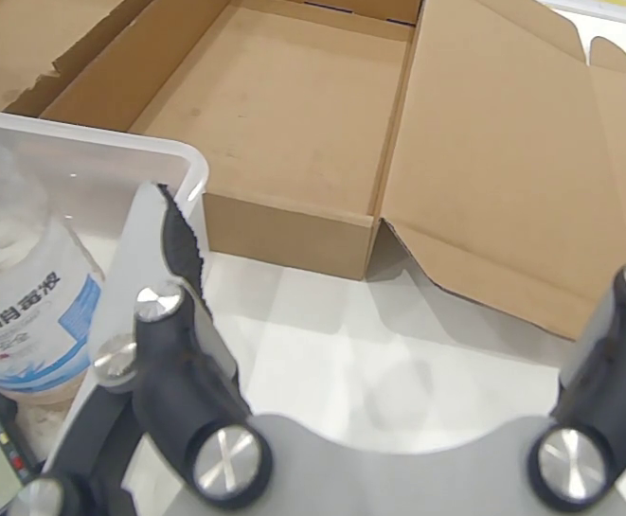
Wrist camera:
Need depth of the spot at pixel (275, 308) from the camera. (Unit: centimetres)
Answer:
30.0
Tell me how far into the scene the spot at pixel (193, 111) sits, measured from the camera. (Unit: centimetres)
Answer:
38.1
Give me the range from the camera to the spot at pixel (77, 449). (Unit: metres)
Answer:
0.087
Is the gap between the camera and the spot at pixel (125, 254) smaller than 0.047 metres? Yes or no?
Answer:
no
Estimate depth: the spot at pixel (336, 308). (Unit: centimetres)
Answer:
29.9
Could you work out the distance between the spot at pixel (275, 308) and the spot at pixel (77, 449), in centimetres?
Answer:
21.3
